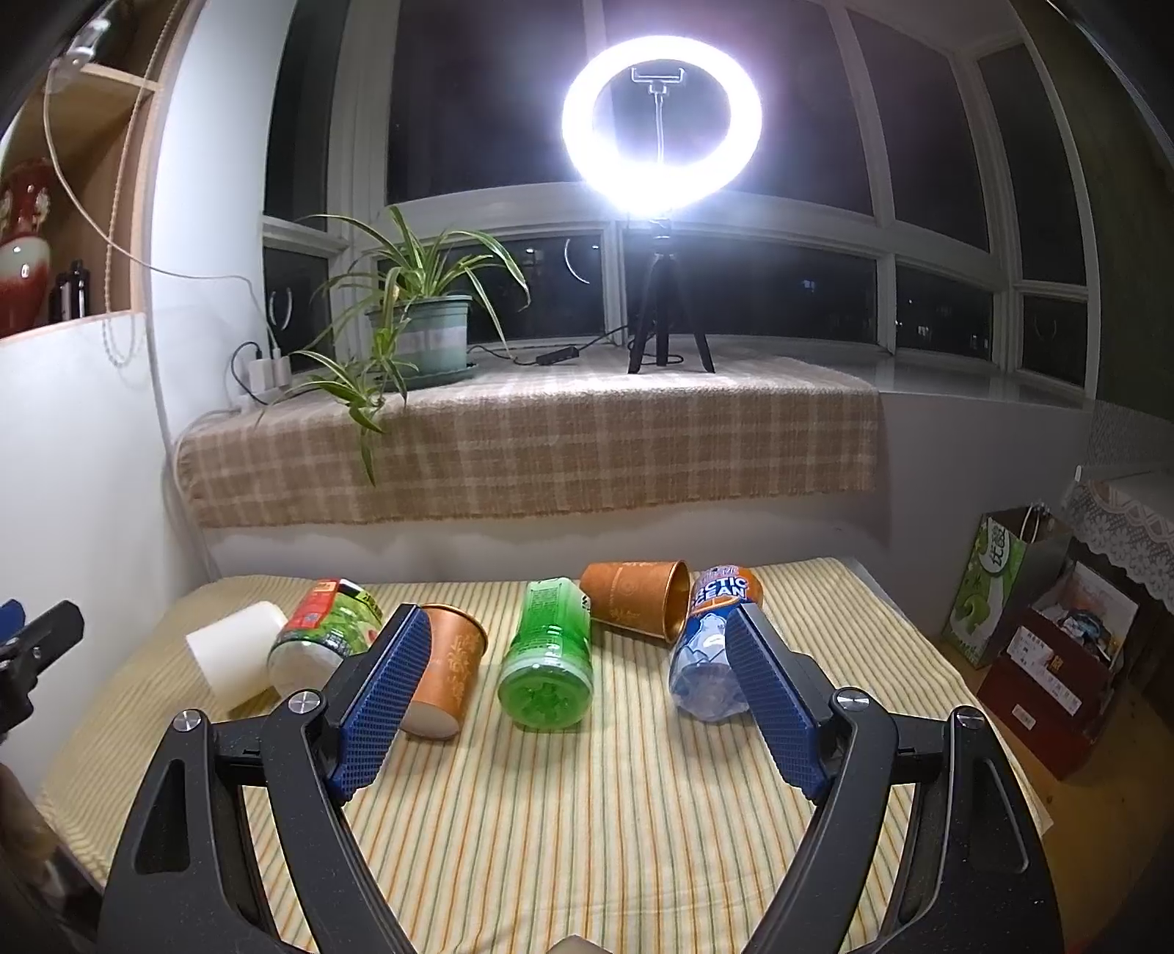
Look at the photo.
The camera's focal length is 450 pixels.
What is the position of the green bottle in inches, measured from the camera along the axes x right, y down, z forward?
(-0.8, 5.2, 10.8)

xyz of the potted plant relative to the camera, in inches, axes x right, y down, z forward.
(-7.9, -8.6, 20.4)

